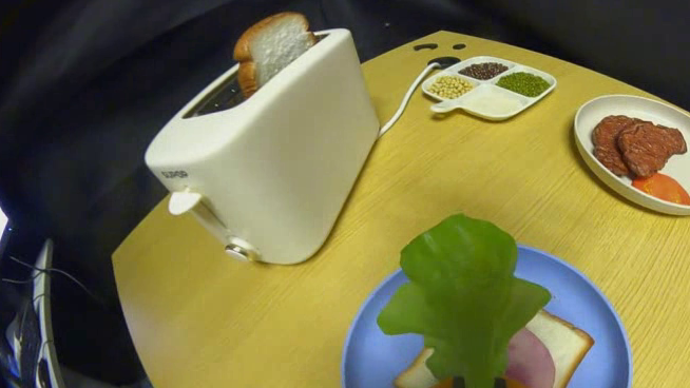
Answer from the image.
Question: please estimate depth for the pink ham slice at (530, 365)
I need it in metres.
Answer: approximately 0.163 m

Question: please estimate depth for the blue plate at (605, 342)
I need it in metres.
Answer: approximately 0.164 m

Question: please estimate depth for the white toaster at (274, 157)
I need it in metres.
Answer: approximately 0.259 m

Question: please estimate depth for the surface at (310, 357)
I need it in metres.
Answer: approximately 0.265 m

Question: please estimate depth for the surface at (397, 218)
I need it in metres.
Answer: approximately 0.335 m

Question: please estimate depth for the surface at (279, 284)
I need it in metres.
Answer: approximately 0.331 m

